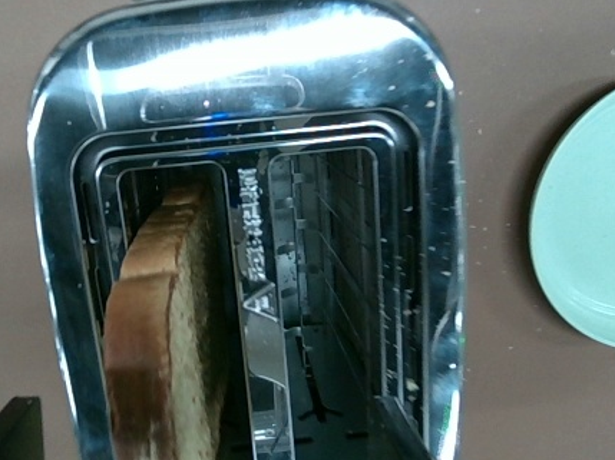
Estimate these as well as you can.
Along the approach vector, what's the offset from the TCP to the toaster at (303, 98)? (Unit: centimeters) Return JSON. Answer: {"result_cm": 2.6}
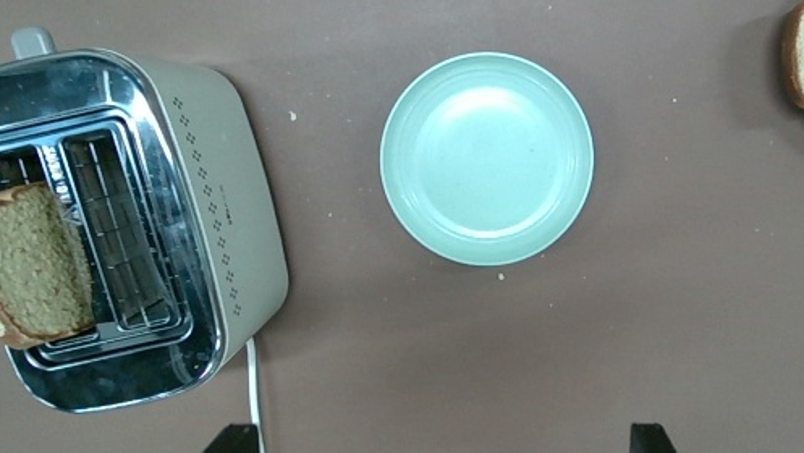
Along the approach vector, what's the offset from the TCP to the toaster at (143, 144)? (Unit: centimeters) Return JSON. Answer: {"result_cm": 26.1}
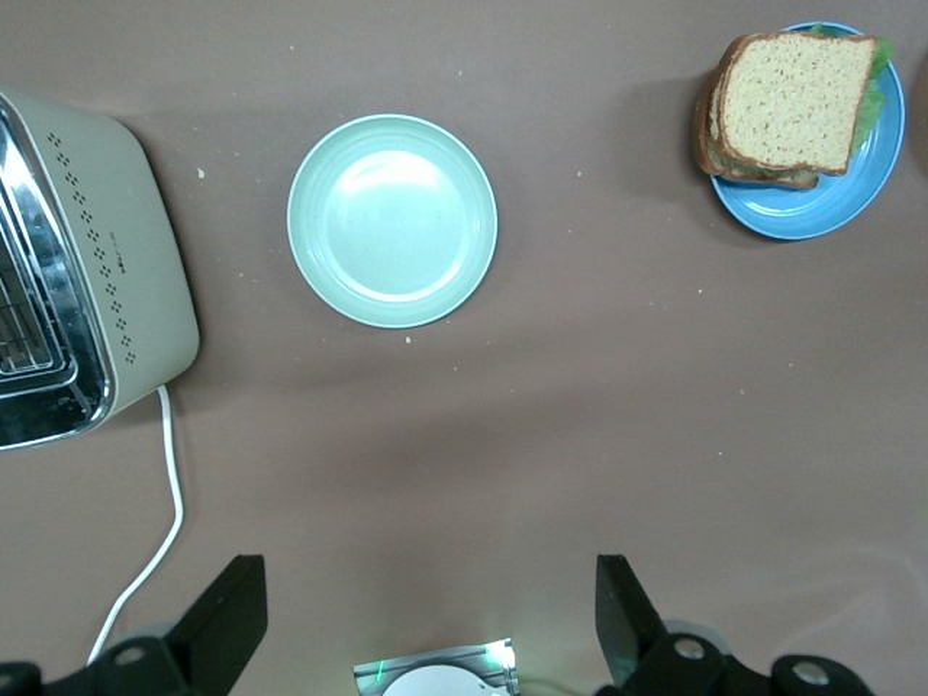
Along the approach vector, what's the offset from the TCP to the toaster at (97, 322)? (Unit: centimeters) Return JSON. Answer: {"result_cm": 23.2}
